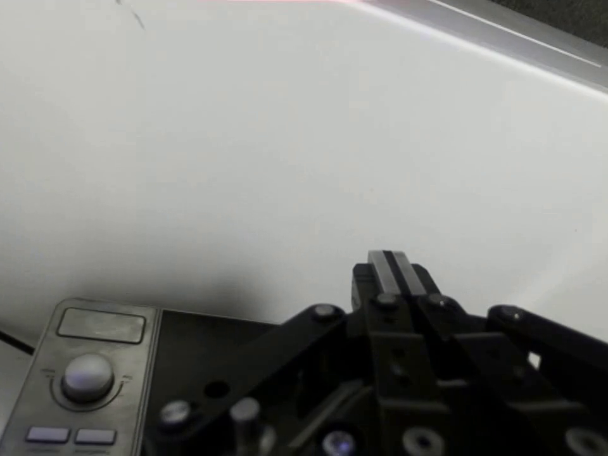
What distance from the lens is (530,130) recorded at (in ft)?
1.034

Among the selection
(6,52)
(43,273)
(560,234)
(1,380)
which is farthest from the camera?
(1,380)

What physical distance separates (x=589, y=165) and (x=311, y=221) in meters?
0.224

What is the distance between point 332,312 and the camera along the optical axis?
11.9 centimetres

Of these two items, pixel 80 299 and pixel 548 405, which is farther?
pixel 80 299

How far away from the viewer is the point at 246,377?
0.310 ft

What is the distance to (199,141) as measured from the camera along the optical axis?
28.7 centimetres

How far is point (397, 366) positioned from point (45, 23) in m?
0.253

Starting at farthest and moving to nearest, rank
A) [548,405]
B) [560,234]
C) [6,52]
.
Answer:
[560,234]
[6,52]
[548,405]

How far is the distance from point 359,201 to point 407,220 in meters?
0.048

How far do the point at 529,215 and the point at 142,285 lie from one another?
33.2 cm

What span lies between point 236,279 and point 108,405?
133mm

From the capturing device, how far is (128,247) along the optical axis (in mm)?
338

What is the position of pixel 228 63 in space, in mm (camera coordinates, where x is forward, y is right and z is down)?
(257, -44, -98)

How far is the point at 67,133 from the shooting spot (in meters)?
0.273

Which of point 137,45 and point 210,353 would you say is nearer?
point 137,45

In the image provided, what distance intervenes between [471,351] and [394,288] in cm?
4.1

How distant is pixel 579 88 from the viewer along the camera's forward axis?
300 mm

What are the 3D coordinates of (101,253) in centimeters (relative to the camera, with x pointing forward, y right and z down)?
(33.8, -15.8, 2.0)

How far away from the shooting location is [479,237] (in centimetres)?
37.8

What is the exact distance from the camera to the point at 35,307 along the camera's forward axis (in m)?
0.367

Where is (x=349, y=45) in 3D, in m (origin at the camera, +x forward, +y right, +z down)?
(0.260, 0.027, -0.109)

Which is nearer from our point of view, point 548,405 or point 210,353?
point 548,405
